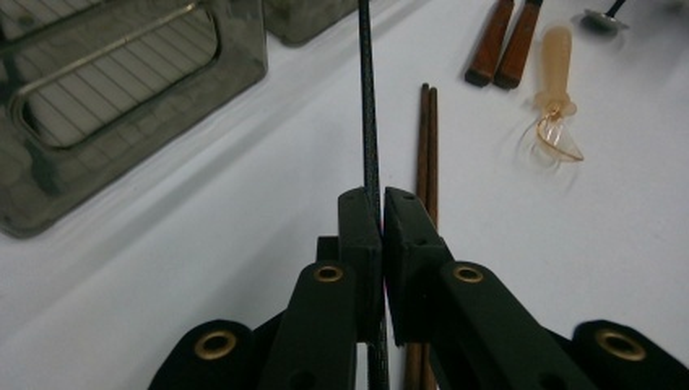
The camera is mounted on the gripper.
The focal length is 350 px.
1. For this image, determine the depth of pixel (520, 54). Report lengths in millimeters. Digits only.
238
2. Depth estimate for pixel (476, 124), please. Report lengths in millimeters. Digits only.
218
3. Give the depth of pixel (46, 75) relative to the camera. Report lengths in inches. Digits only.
5
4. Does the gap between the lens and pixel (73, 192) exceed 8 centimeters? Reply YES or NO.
YES.
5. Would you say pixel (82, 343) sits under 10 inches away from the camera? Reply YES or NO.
YES.
